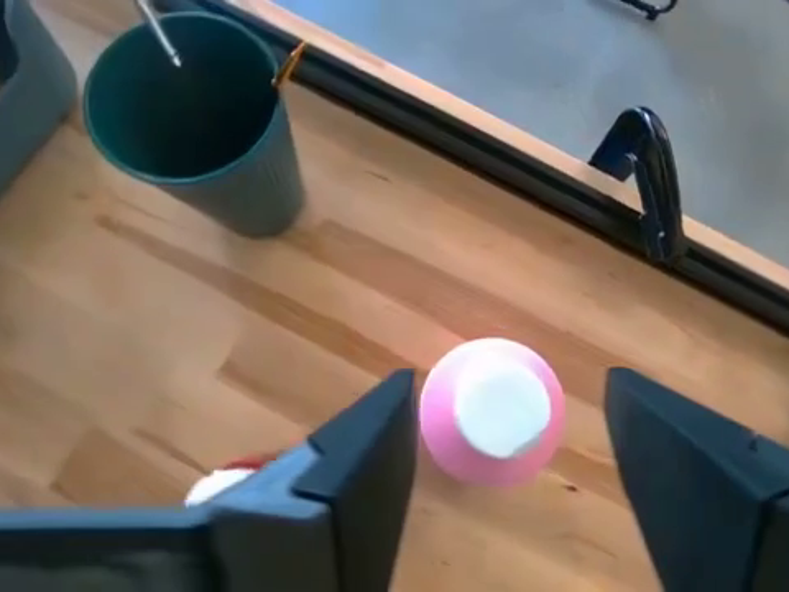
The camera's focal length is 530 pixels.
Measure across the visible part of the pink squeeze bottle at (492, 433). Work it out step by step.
True size ≈ 4.8 cm
Edges: (492, 339), (492, 484)
Apparent size = 484 − 339 = 145 px
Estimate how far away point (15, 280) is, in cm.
30.3
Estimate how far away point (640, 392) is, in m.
0.091
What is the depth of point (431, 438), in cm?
17.5
